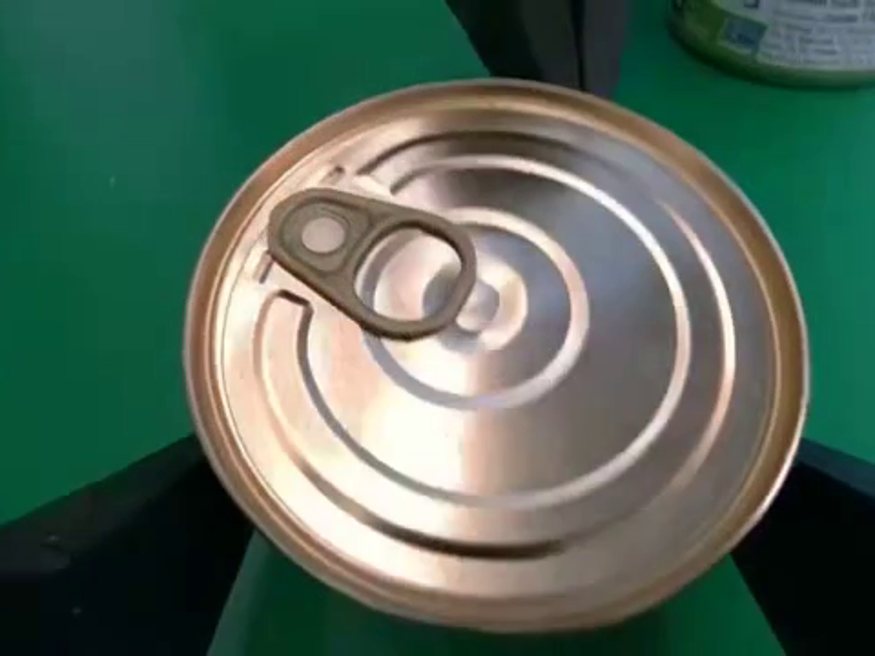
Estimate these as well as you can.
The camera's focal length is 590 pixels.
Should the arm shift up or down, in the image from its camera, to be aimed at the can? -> Up
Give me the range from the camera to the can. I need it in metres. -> Approximately 0.087 metres
